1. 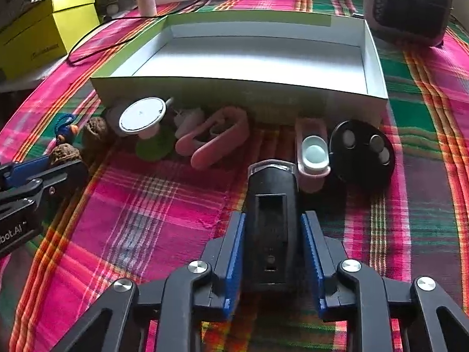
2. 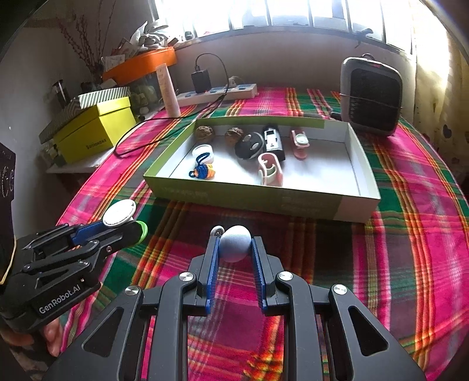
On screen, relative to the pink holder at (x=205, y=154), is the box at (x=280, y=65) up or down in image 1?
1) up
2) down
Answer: 1
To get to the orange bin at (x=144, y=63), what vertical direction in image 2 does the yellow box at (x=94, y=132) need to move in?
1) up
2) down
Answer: 1
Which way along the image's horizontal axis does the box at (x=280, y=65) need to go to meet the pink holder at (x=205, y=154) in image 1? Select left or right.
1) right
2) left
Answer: 2
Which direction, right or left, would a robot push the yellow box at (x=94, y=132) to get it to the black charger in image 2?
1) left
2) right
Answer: 2
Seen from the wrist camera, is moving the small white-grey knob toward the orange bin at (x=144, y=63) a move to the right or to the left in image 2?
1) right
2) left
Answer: 2
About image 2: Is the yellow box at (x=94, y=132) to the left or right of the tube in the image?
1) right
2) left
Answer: 2
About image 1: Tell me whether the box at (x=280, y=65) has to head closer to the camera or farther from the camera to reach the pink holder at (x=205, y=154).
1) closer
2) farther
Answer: 1
